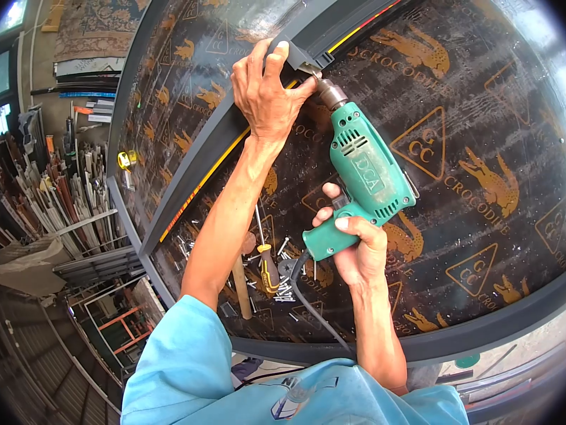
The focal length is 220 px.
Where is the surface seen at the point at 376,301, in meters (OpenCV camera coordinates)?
(0.127, 0.121, 0.257)

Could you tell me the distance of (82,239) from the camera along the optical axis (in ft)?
6.076

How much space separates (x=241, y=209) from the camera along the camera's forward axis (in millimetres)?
290

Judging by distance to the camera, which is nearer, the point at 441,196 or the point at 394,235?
the point at 441,196

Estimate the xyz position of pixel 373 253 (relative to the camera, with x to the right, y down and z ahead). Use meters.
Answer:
(0.106, 0.047, 0.236)

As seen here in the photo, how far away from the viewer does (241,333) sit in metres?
0.670

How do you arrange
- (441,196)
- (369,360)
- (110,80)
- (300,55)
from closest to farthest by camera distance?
(300,55), (441,196), (369,360), (110,80)

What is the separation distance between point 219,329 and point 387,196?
25.8cm

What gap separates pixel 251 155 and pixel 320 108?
124 mm

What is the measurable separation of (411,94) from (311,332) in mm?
501

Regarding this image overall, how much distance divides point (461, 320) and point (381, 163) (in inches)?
12.05

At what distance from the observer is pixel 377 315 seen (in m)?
0.257

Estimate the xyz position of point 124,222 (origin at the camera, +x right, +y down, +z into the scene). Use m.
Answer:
(-0.900, 0.058, 0.997)

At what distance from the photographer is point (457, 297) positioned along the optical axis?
0.776ft

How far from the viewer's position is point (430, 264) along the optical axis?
0.257m

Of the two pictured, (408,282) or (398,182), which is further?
(408,282)

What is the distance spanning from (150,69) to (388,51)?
722mm

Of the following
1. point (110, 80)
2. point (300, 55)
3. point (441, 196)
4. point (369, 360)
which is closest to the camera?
point (300, 55)

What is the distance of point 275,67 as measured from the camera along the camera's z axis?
195 mm

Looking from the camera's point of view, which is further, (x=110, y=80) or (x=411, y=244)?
(x=110, y=80)

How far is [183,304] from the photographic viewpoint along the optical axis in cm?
22.7

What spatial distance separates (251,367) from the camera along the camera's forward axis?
1.955 meters

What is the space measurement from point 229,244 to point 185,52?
1.607 ft
